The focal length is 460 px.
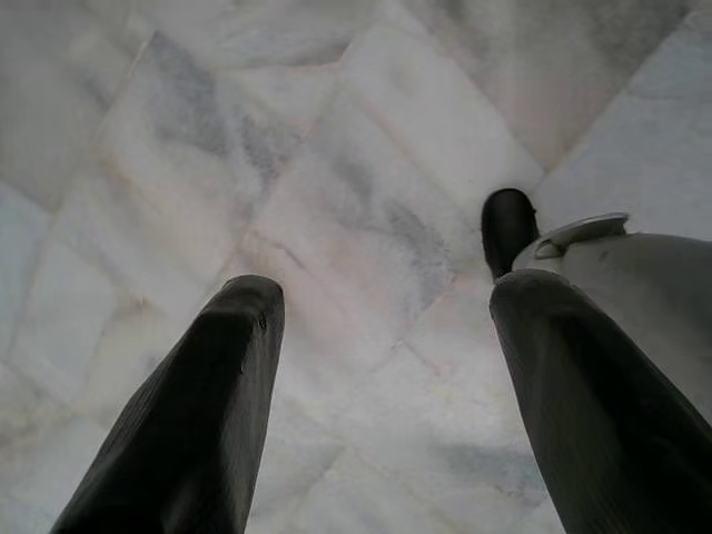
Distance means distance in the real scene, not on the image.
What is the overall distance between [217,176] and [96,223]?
218 mm

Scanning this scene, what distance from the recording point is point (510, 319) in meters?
0.09

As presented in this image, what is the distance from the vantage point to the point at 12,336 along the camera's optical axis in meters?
0.76

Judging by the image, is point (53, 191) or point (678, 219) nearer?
point (678, 219)

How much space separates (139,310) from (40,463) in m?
0.40

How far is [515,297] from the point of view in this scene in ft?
0.30

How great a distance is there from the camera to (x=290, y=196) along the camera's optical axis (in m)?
0.64

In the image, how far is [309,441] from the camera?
0.70m

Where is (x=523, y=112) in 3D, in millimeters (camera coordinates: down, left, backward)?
(-195, -207, -573)

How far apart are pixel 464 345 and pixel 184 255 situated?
0.44 meters

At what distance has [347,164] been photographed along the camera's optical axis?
24.28 inches

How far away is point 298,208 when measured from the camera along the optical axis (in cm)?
63.8

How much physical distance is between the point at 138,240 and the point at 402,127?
432mm

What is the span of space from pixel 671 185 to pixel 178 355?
658 mm

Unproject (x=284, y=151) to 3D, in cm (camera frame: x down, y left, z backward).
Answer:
(-15.8, 10.9, -62.6)

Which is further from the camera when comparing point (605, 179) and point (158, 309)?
point (158, 309)

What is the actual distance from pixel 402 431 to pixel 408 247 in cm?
27.8

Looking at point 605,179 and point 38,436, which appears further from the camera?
point 38,436

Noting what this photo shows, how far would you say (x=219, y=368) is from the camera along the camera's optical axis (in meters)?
0.07

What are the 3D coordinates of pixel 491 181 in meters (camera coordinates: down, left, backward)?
(-0.110, -0.171, -0.594)

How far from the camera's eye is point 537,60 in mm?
560
